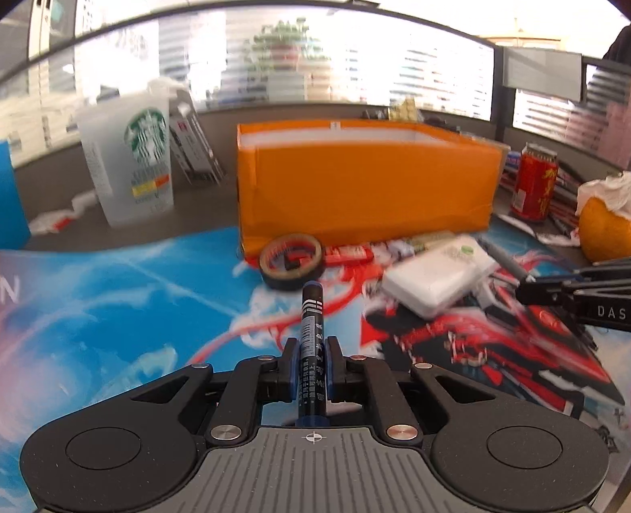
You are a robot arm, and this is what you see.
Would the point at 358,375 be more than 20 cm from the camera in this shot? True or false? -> False
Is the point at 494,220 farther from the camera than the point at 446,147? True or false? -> True
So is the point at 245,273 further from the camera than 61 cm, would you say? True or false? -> False
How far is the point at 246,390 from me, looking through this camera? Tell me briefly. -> Depth: 7.5 cm.
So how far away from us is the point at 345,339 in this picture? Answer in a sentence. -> That's 19.2 cm.
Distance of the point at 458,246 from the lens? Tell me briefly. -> 25.4 cm from the camera.
